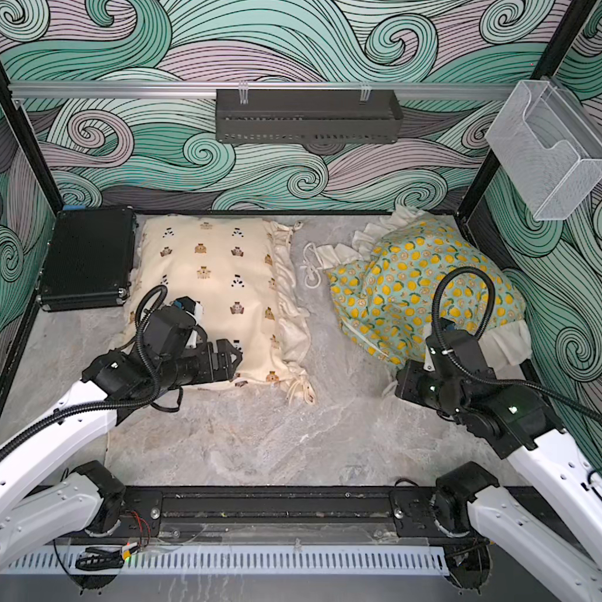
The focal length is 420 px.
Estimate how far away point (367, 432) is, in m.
0.846
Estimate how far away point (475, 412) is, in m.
0.540
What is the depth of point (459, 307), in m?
0.907
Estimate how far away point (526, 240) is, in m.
1.023
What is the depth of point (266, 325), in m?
0.913
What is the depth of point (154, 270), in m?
0.968
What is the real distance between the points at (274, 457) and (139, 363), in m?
0.378
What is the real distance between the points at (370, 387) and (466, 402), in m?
0.352
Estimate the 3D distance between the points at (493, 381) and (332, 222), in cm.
70.1
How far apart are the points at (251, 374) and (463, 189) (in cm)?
83.0
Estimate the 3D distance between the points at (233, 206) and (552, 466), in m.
0.957
